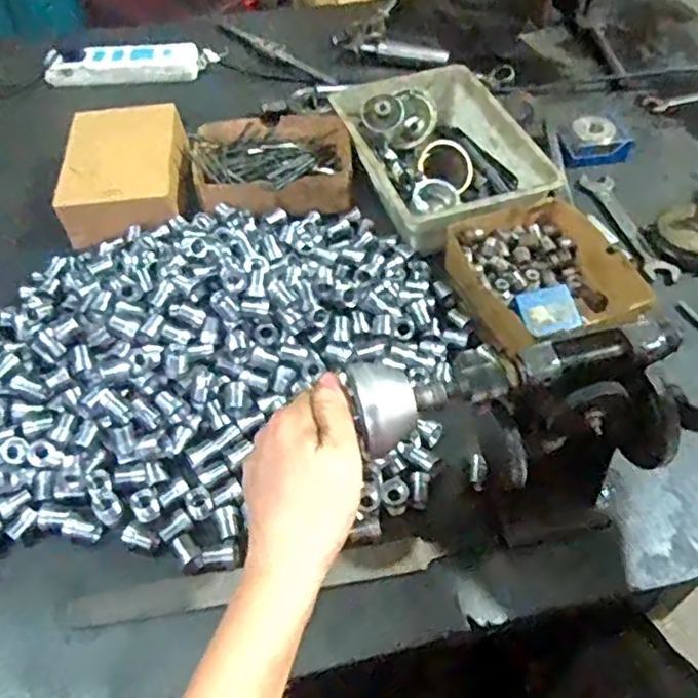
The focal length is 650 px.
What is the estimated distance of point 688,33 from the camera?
100.1cm

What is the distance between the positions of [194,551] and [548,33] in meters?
0.926

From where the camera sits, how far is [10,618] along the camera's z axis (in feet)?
1.490

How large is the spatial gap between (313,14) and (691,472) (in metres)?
0.920

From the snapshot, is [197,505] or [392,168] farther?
[392,168]

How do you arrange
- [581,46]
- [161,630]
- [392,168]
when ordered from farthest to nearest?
[581,46] > [392,168] > [161,630]

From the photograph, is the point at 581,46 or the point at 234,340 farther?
the point at 581,46

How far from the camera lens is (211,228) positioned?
0.668 meters

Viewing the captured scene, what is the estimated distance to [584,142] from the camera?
30.14 inches

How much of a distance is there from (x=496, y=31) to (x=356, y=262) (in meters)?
0.569

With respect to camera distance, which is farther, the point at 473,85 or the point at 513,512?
the point at 473,85

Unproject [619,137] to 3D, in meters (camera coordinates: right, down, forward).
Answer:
(0.323, -0.253, 0.778)

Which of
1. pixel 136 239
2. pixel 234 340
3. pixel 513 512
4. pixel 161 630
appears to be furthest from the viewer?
pixel 136 239

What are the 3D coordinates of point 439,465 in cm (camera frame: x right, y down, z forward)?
(6.9, 8.9, 49.8)

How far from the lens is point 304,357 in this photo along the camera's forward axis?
0.554 meters

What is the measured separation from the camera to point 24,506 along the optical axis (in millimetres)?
490

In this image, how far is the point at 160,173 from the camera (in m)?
0.694

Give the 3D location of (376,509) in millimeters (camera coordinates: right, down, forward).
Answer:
(20, 119, 485)

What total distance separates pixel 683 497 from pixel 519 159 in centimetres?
37.8

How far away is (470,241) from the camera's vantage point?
0.640m

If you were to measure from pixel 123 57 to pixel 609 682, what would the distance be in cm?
92.6

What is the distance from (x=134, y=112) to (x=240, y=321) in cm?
33.9

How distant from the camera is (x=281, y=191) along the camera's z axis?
703 millimetres
